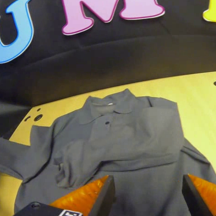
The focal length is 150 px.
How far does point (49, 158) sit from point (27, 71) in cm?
42.7

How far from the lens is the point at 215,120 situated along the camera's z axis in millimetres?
328

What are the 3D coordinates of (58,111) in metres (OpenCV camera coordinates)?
(-0.223, 0.015, 0.642)

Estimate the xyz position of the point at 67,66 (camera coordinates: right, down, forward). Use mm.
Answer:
(-172, -189, 564)

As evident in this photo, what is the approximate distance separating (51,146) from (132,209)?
331 millimetres

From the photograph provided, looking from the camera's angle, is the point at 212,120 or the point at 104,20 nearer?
the point at 212,120

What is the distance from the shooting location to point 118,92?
1.881ft

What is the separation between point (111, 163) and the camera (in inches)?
11.41

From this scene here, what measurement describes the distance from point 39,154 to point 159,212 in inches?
14.60

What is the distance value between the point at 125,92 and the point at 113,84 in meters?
0.114

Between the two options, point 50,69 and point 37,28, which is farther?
point 50,69

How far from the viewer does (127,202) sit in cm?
22.4

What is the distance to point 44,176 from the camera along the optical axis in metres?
0.333

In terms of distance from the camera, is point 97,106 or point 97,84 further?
point 97,84

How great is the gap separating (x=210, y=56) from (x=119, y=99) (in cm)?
44.5

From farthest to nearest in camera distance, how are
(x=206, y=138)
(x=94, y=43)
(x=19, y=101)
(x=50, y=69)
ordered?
(x=19, y=101)
(x=50, y=69)
(x=94, y=43)
(x=206, y=138)

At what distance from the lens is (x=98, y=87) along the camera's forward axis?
669 millimetres

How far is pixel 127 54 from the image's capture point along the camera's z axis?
0.522 m

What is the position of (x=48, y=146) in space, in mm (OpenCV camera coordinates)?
(-197, 131, 429)

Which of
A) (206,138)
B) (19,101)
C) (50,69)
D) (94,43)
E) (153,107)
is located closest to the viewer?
(206,138)

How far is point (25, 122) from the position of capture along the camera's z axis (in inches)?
26.20

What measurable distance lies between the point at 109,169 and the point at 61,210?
0.237m

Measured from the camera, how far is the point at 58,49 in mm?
498
